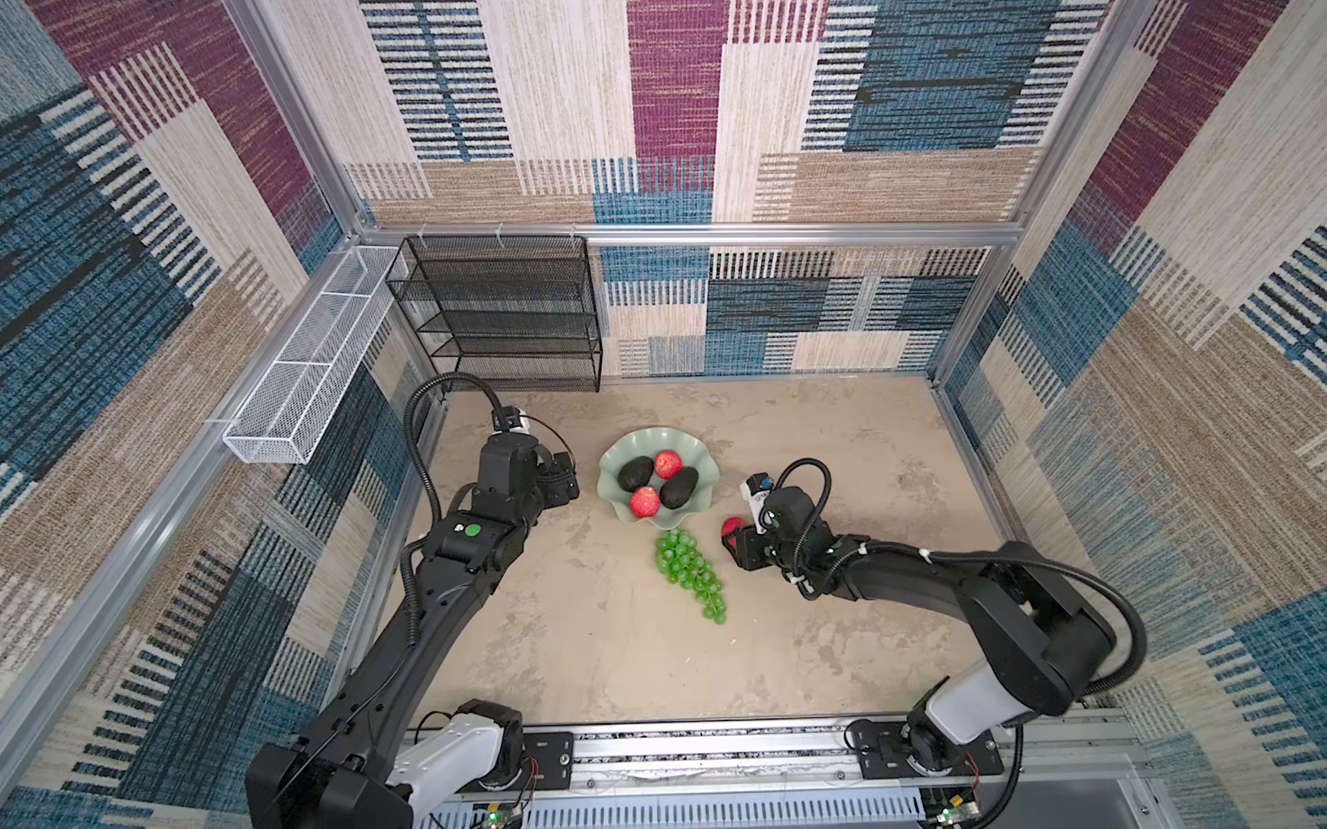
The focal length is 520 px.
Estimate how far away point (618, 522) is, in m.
0.94
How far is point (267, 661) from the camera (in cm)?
73.9
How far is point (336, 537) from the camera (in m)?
0.89
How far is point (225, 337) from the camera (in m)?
0.68
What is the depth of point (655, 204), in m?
0.94
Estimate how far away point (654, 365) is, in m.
1.24
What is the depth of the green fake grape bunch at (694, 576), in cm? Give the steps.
Endpoints: (663, 534), (726, 619)
Physical span ~ 17.6 cm
Apparent span = sqrt((726 - 663)**2 + (619 - 534)**2) = 106 px
Distance from the camera = focal length * physical span / apparent span = 520 * 17.6 / 106 = 86.3 cm
